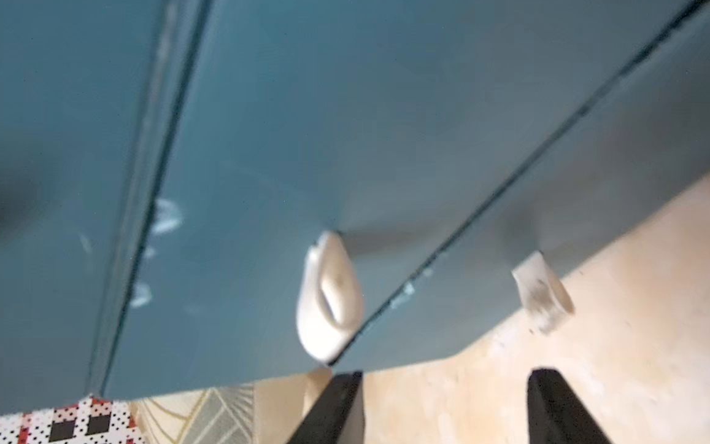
Q: What's the depth to the point at 39,366?
A: 5.0 inches.
Q: What's the depth to the point at 594,230?
A: 5.2 inches.
Q: What's the depth to the point at 478,311?
A: 6.7 inches.
Q: What's the depth to the point at 189,396?
A: 10.7 inches.
